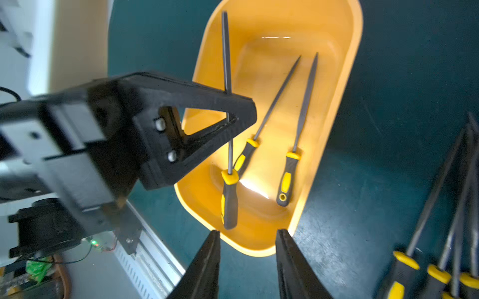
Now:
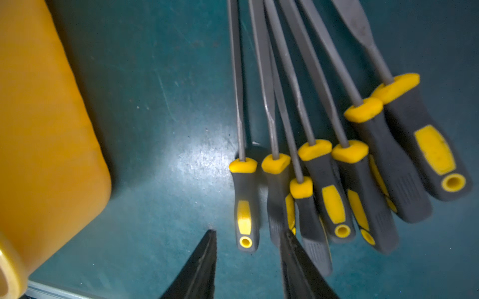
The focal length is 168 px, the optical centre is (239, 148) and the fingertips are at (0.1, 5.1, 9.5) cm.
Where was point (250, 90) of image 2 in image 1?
[431, 219]
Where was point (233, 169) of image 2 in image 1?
[399, 257]
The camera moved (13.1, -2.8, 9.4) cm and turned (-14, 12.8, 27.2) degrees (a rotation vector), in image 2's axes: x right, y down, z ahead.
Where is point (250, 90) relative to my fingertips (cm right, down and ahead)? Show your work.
Match in image 1: (431, 219)
Lens distortion: small
Corrected for the turn = (431, 219) rotated by (14, -12.8, -27.2) degrees = (361, 100)
Disparity in x = 361 - 250 = 111 px
Pixels from centre = 361 - 239 = 122 px
Depth = (focal length * move right - pixels from centre * move ahead) / disparity = (168 * 13.1 - 122 * 9.4) / 111 = (2200.8 - 1146.8) / 111 = 1054 / 111 = 9.5 cm
Right of the camera ≈ 0.6 cm
Down from the camera ≈ -3.0 cm
Offset = (right, down, depth) - fingertips = (0.6, -3.0, 9.5) - (0.1, 5.1, 9.5) = (0.5, -8.1, 0.0) cm
Between the fingers? no
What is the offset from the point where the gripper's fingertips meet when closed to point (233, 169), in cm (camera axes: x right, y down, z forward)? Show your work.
Match in image 1: (399, 257)
Lens distortion: small
Corrected for the turn = (399, 257) rotated by (14, -12.8, -27.2) degrees = (348, 138)
Disparity in x = 348 - 233 = 115 px
Pixels from centre = 348 - 239 = 109 px
Depth = (focal length * move right - pixels from centre * move ahead) / disparity = (168 * 13.1 - 109 * 9.4) / 115 = (2200.8 - 1024.6) / 115 = 1176.2 / 115 = 10.2 cm
Right of the camera = (x - centre x) * depth / focal length = (233 - 239) * 10.2 / 168 = -0.4 cm
Down from the camera = (y - centre y) * depth / focal length = (169 - 148) * 10.2 / 168 = 1.3 cm
Offset = (right, down, depth) - fingertips = (-0.4, 1.3, 10.2) - (0.1, 5.1, 9.5) = (-0.5, -3.8, 0.7) cm
Between the fingers? no
